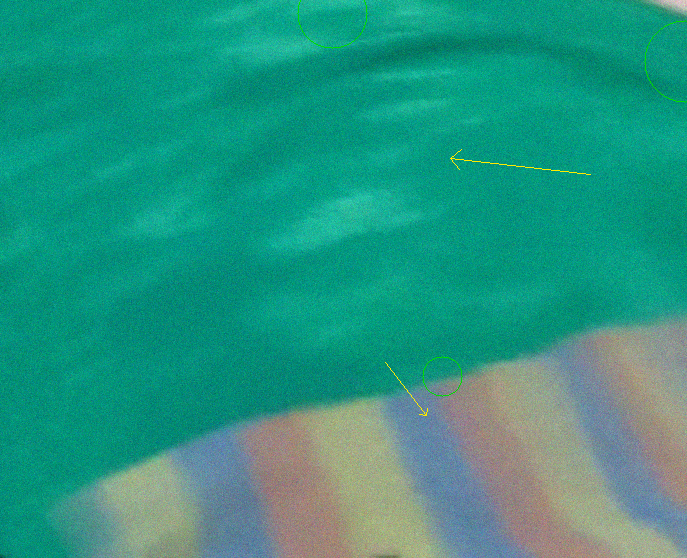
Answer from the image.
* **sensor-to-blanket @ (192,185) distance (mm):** 325
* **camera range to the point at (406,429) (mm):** 224
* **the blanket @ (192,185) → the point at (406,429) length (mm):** 177
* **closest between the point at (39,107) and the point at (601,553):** point at (601,553)
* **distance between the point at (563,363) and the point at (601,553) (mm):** 87
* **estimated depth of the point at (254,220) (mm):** 309
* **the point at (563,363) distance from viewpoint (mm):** 261
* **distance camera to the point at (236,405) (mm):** 230
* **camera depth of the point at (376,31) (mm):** 512
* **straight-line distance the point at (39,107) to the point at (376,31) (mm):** 281
